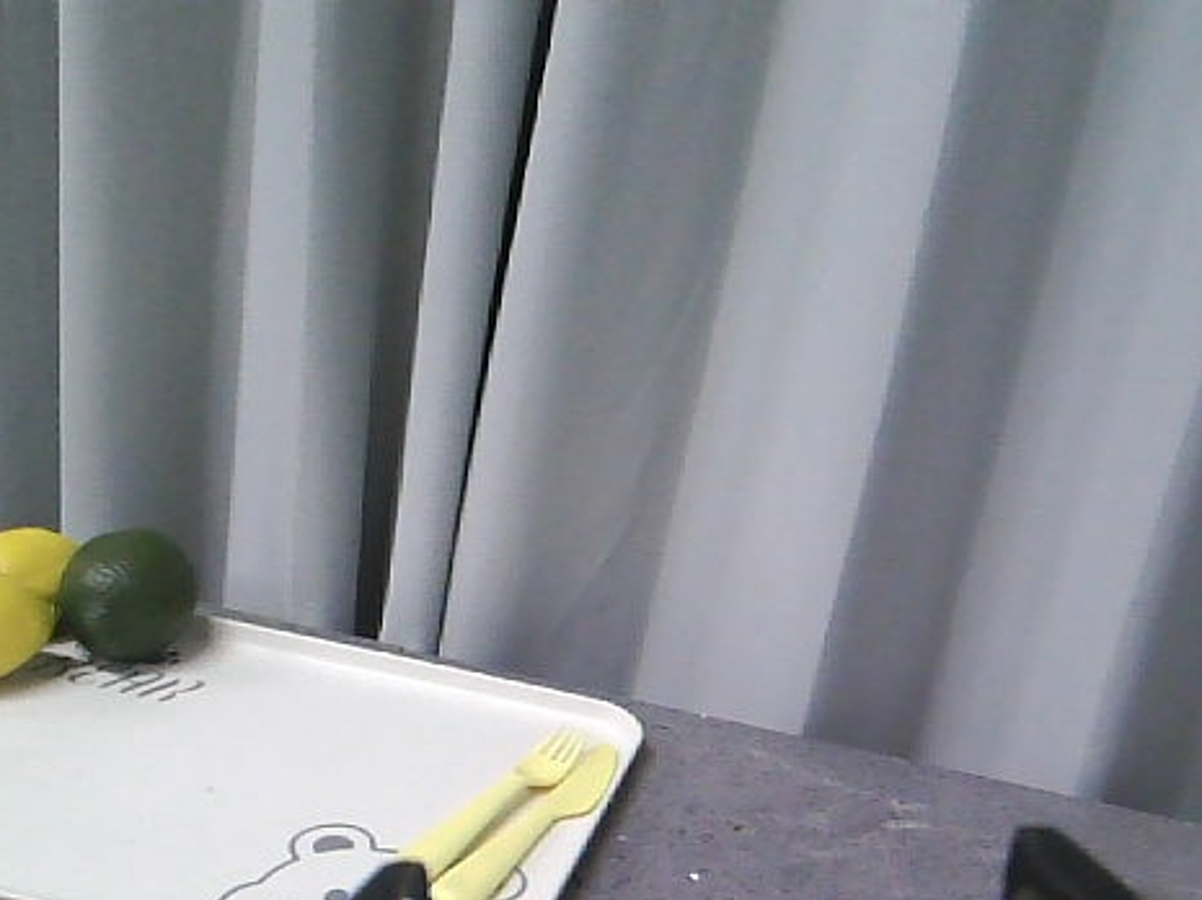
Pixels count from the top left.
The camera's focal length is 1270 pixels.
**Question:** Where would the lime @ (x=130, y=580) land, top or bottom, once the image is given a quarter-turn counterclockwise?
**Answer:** bottom

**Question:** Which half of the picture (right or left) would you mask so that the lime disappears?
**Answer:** left

